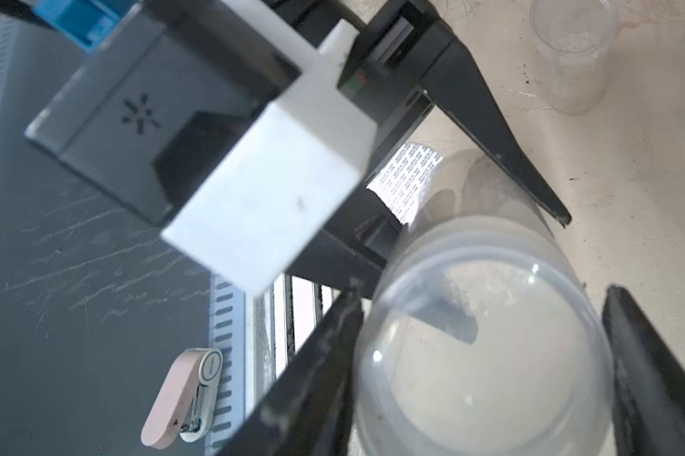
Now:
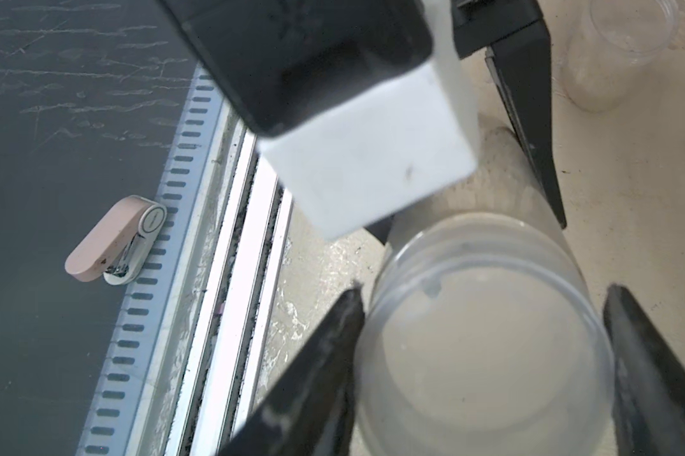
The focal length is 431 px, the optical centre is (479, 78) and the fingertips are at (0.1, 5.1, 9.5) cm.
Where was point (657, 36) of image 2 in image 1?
[604, 24]
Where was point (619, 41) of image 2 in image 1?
[579, 41]
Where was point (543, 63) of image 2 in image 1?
[474, 79]
